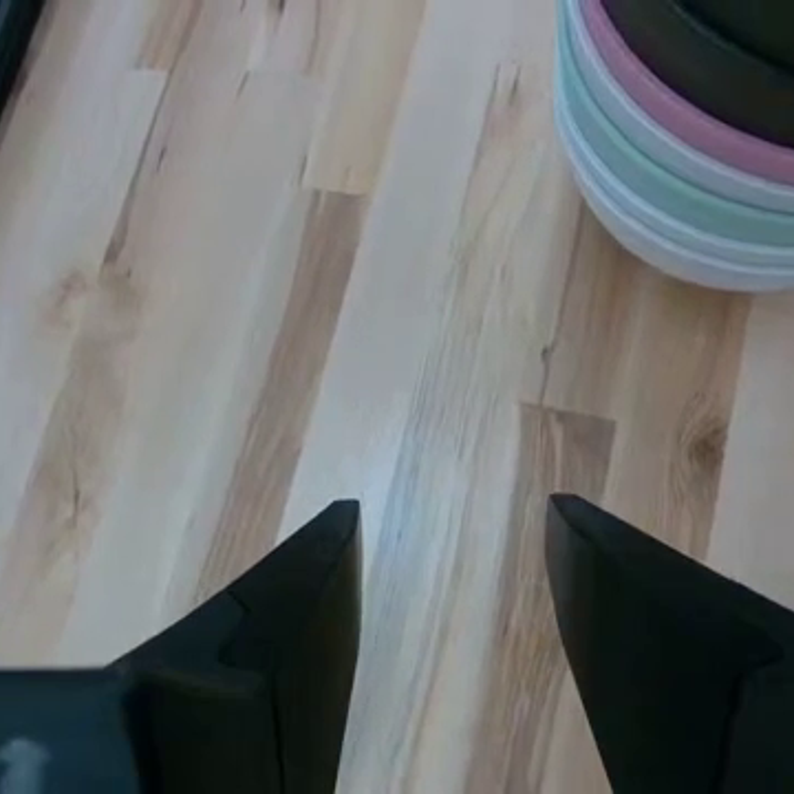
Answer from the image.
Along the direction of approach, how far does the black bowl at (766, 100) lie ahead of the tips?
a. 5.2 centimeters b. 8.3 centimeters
b
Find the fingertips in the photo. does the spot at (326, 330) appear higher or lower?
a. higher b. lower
a
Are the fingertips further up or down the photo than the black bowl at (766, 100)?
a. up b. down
b
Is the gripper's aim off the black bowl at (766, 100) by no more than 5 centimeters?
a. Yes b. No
b
